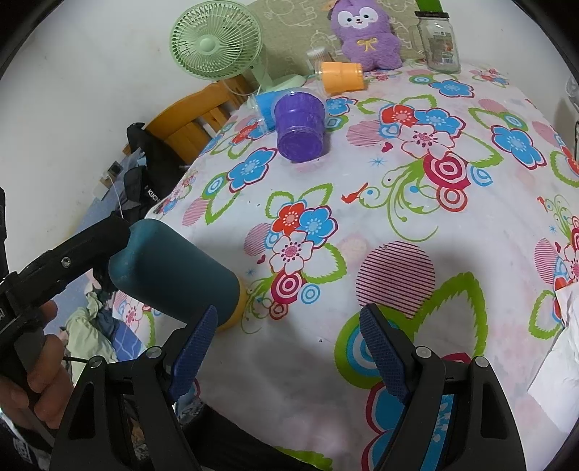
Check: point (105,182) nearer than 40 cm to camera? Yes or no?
no
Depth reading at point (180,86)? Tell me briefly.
Seen from the camera, point (180,86) lies at a depth of 61.3 cm.
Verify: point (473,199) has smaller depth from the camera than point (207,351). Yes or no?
yes
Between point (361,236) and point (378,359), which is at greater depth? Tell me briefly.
Of point (361,236) and point (378,359), the one with the larger depth is point (361,236).
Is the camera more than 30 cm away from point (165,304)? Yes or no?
no
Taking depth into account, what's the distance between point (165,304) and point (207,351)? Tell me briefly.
Going straight from point (165,304) to point (207,351) covers 7.4 cm.
